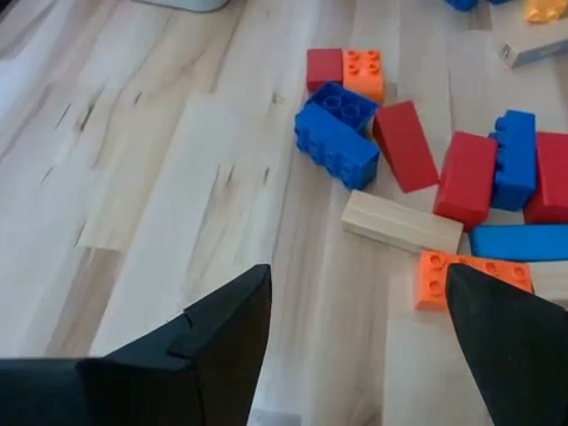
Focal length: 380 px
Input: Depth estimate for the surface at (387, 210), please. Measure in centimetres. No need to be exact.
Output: around 25 cm
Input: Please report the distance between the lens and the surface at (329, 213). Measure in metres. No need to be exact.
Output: around 0.27 m
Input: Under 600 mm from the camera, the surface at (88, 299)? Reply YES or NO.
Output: YES
